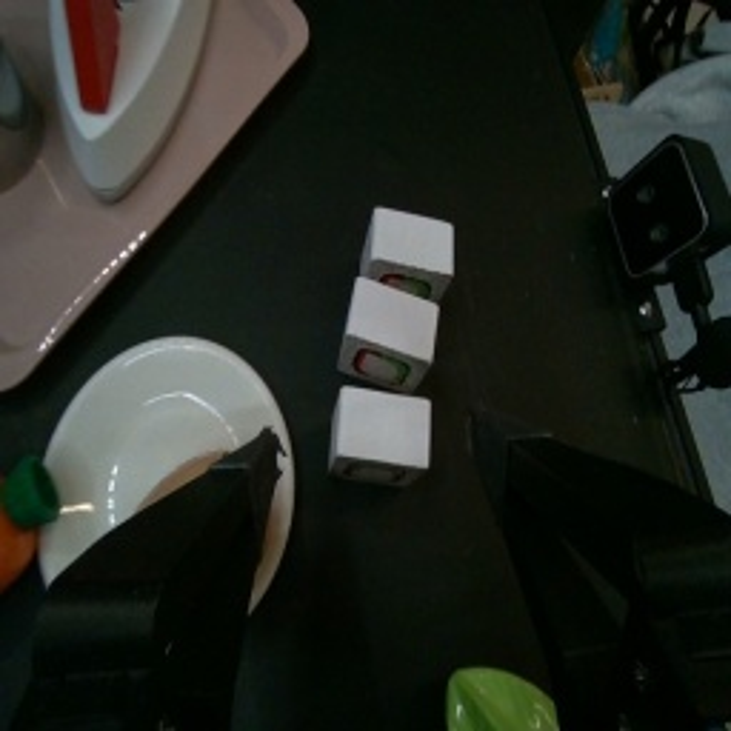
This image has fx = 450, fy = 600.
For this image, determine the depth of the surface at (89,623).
6.9 centimeters
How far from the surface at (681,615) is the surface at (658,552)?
0.8 centimeters
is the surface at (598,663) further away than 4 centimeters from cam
Yes
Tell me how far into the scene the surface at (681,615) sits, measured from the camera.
7.2 centimeters
